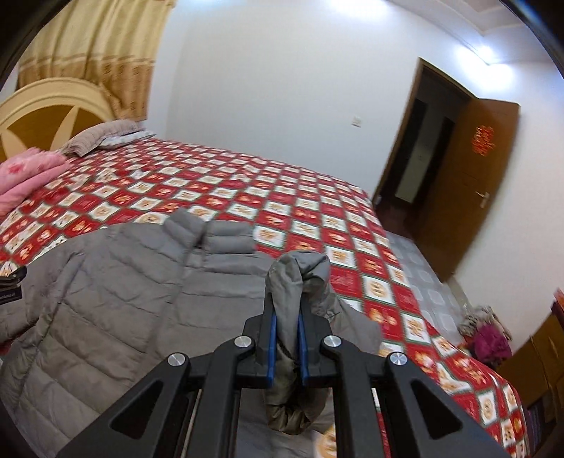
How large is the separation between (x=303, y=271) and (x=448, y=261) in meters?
2.40

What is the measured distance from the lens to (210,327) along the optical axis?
276 millimetres

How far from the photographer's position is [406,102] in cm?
161.2

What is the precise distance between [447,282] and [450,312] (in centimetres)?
49.3

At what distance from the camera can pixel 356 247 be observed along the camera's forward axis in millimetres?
620

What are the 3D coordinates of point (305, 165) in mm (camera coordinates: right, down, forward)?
(223, -798, 2132)

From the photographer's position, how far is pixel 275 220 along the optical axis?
2.115 ft

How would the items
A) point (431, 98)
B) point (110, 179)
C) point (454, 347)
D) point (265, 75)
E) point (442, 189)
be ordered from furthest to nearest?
point (431, 98) → point (442, 189) → point (265, 75) → point (110, 179) → point (454, 347)

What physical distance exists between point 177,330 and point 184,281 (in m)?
0.11

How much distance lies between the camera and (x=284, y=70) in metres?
1.63

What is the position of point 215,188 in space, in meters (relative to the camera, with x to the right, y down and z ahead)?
(-0.246, -0.195, 0.731)

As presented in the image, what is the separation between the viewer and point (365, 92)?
5.399 feet

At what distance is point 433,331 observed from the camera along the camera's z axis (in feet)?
1.57

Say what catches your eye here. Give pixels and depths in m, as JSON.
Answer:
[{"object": "grey puffer jacket", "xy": [123, 282], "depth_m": 0.284}, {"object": "bed", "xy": [317, 197], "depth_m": 0.882}]

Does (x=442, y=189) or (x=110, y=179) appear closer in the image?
(x=110, y=179)

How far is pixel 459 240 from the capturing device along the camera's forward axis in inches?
65.36

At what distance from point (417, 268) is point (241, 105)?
8.065 ft

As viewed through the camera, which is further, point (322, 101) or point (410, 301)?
point (322, 101)
